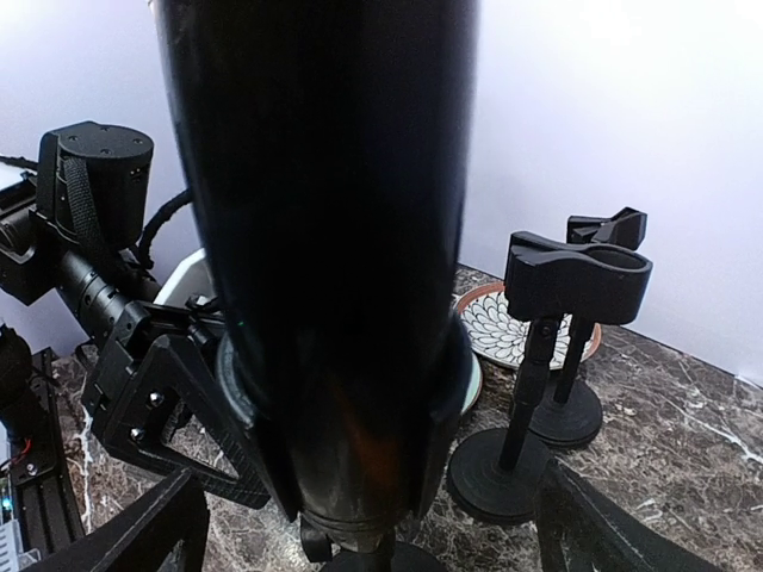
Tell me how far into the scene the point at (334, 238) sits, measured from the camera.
It's roughly 4.7cm from the lens.
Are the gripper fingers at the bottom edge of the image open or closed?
They appear to be open.
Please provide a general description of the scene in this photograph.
A large, glossy black object fills the centre of the view, very close to the camera. Behind it are a black robotic arm on the left, black stands with round bases on the right, and a patterned plate, all on a brown marbled surface. A plain pale wall forms the background.
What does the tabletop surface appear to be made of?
Brown marble or a marble-patterned material.
